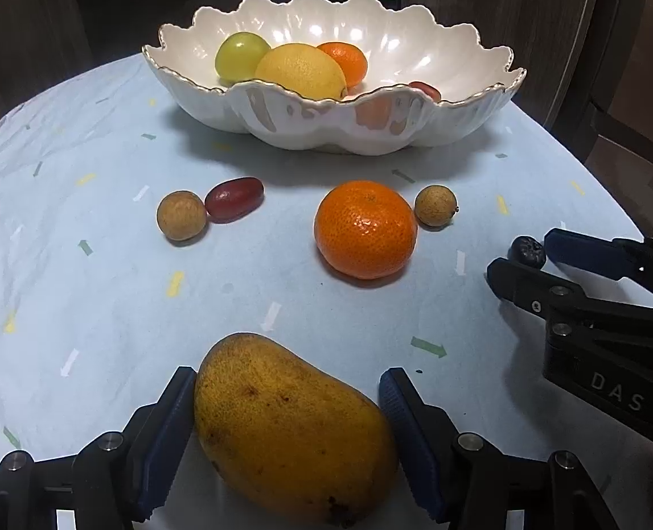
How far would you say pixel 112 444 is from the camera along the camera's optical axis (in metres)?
0.064

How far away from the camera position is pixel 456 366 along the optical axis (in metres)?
0.136

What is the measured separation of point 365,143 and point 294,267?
7.6 centimetres

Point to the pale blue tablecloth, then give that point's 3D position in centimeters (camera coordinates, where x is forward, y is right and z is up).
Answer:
(37,295), at (13.8, -15.1, -1.4)

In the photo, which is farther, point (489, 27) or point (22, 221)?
point (489, 27)

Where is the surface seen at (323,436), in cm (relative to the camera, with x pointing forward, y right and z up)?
(8.6, 0.0, -4.6)

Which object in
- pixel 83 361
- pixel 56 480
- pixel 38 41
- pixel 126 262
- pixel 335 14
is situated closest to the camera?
pixel 56 480

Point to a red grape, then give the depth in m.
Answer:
(235, 199), 0.173 m

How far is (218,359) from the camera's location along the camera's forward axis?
106mm

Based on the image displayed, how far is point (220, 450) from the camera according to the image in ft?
0.285

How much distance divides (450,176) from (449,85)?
4.86 inches

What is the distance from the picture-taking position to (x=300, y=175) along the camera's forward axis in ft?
0.670

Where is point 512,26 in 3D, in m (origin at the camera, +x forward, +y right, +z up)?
(0.415, 0.316, 0.391)

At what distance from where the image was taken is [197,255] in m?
0.163

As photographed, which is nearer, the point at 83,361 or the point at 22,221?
the point at 83,361

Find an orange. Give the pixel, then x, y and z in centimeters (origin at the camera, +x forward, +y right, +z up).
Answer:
(365, 230), at (13.8, 1.5, 1.4)

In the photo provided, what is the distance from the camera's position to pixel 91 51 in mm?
494

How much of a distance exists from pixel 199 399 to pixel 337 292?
7.8 cm

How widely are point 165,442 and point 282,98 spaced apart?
14.0 cm

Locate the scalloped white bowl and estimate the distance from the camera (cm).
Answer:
(464, 119), 17.1 cm

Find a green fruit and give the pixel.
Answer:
(241, 56)

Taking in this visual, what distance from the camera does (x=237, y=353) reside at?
0.106 metres

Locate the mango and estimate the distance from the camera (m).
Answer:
[294,429], 0.086 m
